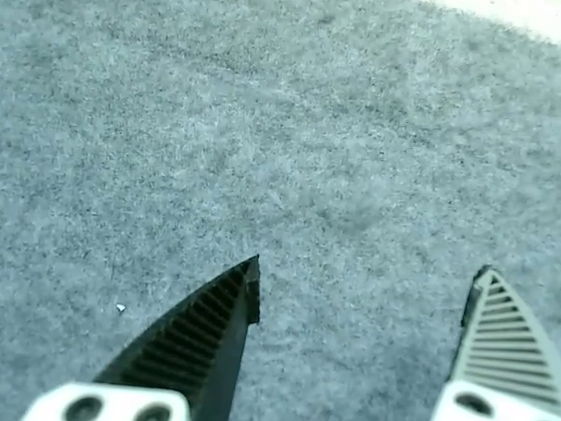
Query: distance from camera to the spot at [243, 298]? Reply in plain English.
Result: The camera is 11.4 cm from the spot at [243, 298].
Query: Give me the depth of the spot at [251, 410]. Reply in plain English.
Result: 13.8 cm.
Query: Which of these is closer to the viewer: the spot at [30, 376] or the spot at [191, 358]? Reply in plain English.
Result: The spot at [191, 358], it seems.
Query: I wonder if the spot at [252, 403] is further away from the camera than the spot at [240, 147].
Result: No
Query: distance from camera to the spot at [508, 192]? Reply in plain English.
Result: 15.9 cm, roughly.
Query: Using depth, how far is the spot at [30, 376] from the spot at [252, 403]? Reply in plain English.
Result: Estimated: 7.7 cm.
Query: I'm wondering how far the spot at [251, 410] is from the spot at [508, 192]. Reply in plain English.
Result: approx 12.2 cm
